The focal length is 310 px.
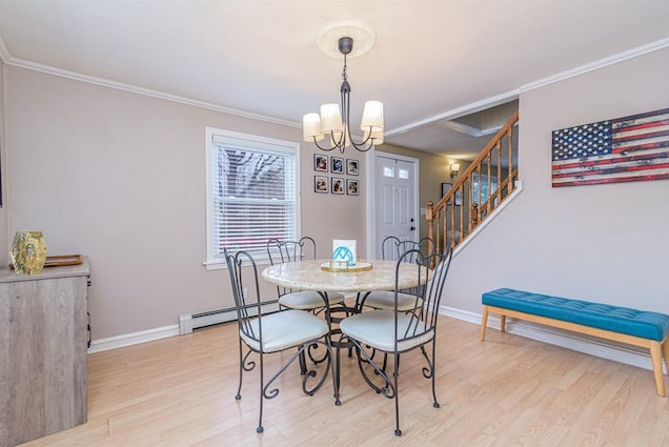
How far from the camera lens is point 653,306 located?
2.30 m

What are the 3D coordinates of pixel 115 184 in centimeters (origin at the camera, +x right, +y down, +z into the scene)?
(-196, -35, 277)

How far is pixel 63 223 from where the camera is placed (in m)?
2.54

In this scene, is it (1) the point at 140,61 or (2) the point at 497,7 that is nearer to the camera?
(2) the point at 497,7

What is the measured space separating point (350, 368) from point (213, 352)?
1.20 meters

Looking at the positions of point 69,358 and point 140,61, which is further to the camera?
point 140,61

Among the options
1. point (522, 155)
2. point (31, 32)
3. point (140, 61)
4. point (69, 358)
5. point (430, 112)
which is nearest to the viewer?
point (69, 358)

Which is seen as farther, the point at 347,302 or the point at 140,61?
the point at 347,302

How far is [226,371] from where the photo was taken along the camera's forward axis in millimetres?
2321

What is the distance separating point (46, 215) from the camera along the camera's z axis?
97.6 inches

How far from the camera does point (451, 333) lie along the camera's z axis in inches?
120

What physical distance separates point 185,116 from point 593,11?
10.9 feet

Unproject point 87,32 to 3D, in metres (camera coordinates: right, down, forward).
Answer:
(-1.60, -1.24, 2.01)

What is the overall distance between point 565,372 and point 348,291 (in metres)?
1.88

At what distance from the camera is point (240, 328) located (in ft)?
6.22

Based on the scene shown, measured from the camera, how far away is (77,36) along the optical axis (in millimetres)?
2057

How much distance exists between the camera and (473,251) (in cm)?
342

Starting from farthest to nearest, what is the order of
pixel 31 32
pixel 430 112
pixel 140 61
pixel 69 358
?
pixel 430 112
pixel 140 61
pixel 31 32
pixel 69 358

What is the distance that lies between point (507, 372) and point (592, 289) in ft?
3.55

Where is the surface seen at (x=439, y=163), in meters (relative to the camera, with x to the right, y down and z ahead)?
(2.02, -1.16, 5.96)

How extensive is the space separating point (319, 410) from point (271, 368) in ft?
2.10

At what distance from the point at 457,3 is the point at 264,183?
2.58 metres

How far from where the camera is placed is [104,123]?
8.92 feet
